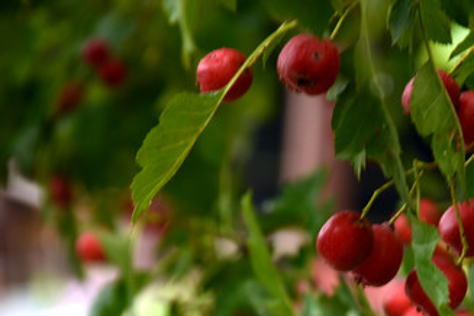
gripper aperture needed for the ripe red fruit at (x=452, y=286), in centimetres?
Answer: 1.1 cm
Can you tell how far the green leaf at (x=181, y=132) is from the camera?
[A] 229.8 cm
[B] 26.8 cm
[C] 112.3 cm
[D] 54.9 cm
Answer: B
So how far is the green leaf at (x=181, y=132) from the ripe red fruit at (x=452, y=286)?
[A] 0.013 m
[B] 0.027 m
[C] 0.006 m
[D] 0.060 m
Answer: D
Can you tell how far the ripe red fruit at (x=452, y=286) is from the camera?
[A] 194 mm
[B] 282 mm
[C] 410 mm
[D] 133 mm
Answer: B
